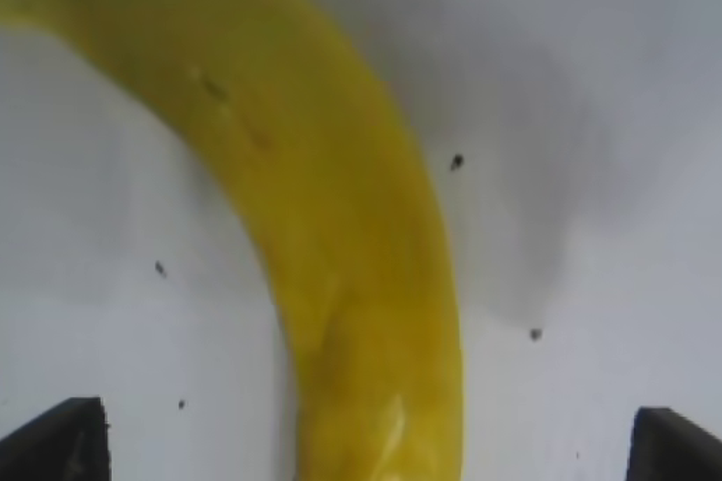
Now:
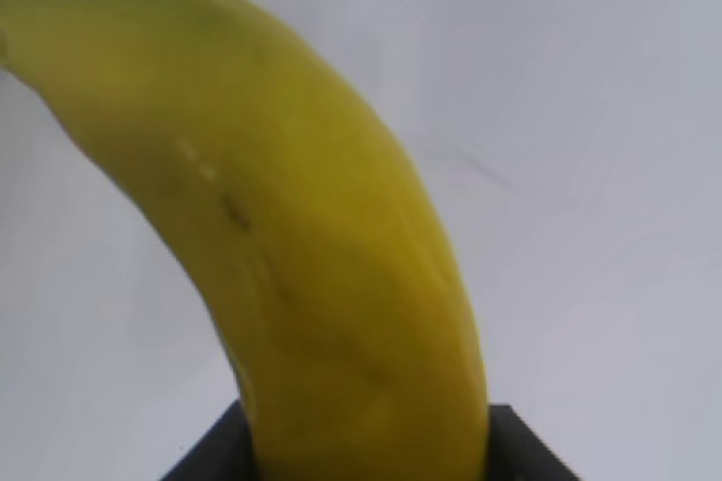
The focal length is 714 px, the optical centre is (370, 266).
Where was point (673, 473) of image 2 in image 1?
out of view
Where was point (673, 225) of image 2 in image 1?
out of view
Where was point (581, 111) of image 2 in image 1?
out of view
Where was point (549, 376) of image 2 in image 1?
[654, 266]
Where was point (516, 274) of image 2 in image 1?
[588, 69]
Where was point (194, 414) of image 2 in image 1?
[9, 368]
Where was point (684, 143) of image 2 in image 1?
out of view
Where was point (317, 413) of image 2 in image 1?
moved
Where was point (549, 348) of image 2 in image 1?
[655, 213]
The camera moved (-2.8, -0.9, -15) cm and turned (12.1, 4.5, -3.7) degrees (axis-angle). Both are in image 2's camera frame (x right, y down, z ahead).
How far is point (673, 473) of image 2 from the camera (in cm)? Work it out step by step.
Match in image 1: out of view, so can't triangulate
Depth ≈ 32.0 cm
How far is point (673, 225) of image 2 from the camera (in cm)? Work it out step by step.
Match in image 1: out of view, so can't triangulate
Depth ≈ 31.9 cm
